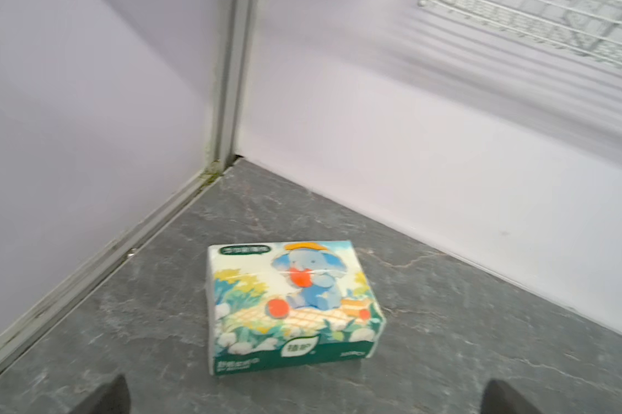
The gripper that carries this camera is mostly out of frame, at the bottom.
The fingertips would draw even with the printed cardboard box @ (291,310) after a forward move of one hundred sixty-two millimetres.
